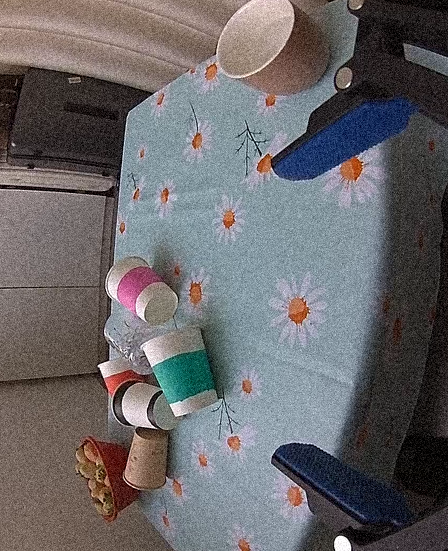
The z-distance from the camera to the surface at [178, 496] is 0.421 m.
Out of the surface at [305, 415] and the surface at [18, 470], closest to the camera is the surface at [305, 415].
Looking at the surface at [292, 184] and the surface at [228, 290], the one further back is the surface at [228, 290].
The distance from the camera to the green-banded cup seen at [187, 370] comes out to 0.339 m.
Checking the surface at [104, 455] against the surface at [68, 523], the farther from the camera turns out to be the surface at [68, 523].
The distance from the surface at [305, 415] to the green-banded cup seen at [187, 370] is 0.136 m.
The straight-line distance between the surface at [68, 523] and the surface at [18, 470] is 0.318 m.
